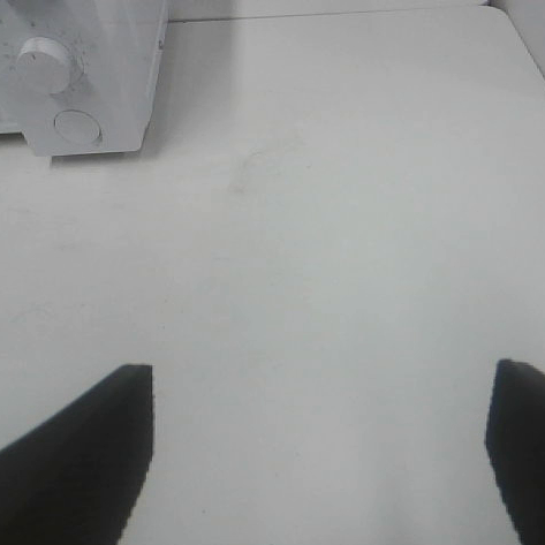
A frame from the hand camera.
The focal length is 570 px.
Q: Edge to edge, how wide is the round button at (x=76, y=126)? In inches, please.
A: around 1.4 inches
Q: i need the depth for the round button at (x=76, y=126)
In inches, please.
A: around 19.0 inches
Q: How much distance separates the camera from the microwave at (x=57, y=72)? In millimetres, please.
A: around 425 millimetres
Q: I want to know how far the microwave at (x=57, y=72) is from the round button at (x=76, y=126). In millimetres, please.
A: around 64 millimetres
